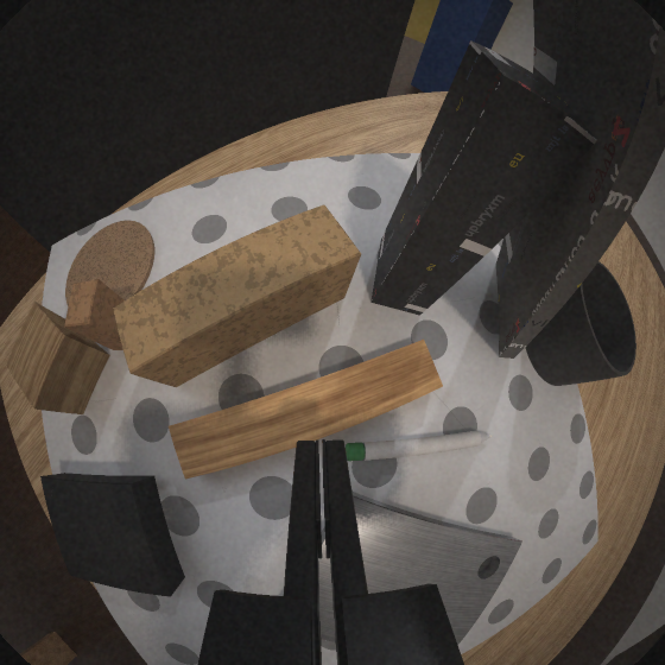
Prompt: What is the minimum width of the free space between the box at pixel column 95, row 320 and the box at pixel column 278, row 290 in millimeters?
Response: 15

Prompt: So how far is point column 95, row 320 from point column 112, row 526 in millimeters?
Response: 110

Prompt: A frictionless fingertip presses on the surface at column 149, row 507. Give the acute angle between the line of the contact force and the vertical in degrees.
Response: 90

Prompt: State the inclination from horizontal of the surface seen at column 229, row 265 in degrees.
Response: 0

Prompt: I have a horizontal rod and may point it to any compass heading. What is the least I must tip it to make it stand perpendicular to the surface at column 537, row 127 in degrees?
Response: 0

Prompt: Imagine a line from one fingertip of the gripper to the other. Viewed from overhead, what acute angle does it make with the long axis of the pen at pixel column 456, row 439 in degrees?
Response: 1

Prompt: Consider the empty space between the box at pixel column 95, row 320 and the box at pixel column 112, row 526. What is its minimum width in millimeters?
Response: 77

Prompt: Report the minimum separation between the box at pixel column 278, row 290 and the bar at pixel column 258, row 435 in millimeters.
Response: 22

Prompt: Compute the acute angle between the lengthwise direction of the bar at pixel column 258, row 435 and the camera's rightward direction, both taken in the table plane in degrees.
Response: 21

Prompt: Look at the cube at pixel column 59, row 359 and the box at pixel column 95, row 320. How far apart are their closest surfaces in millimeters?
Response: 4

